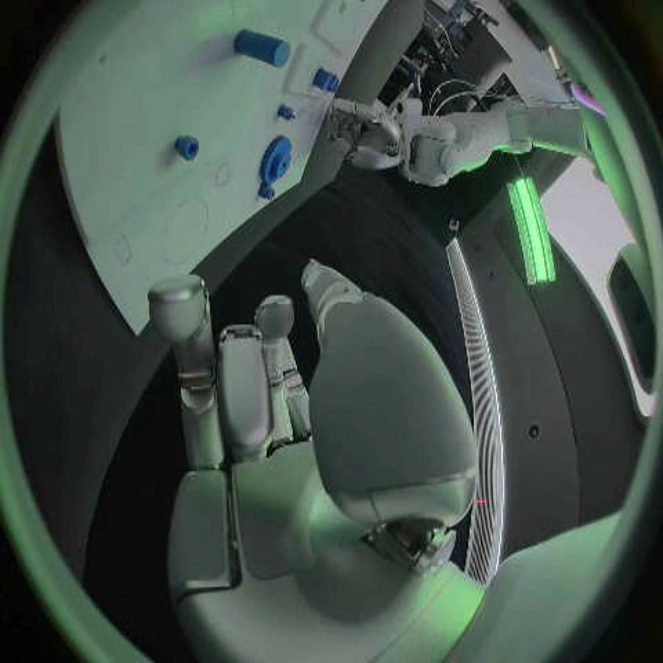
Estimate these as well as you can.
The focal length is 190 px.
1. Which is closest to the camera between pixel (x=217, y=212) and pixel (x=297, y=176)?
Pixel (x=217, y=212)
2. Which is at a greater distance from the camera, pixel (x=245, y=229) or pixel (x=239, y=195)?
Pixel (x=245, y=229)
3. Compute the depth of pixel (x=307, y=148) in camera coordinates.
0.300 meters
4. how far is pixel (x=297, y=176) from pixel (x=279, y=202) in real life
0.061 meters
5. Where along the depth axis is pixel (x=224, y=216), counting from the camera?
0.202 meters
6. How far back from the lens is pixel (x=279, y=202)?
0.362 meters
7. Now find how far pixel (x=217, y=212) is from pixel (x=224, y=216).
0.020 meters
